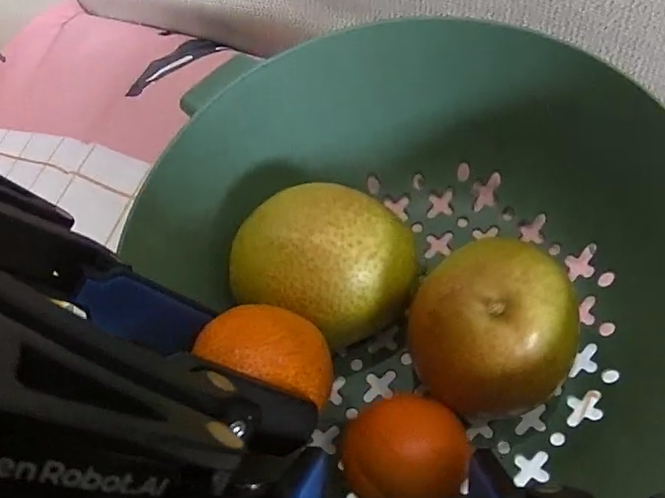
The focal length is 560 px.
Please say which way the small brown round fruit at column 495, row 318 must be moved horizontally for it to be centred in this photo.
left
To get to the green colander, what vertical direction in the photo does the small brown round fruit at column 495, row 318 need to move in?
up
Given a 40 mm finger opening, is the small brown round fruit at column 495, row 318 too wide?
yes
In which horizontal direction must the green colander be translated to be centred in the frame?
left
